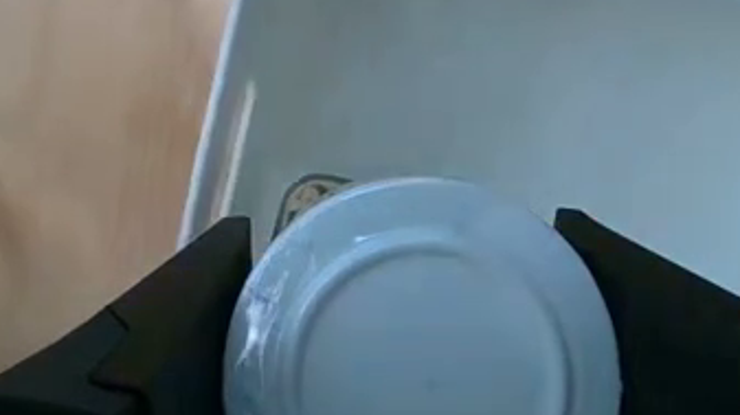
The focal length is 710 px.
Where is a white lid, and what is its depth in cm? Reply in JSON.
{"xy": [271, 363], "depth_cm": 7.8}
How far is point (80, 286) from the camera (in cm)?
20.8
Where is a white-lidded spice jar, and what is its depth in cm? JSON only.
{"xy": [424, 345], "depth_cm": 7.8}
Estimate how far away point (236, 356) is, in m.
0.079
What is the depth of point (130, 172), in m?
0.201
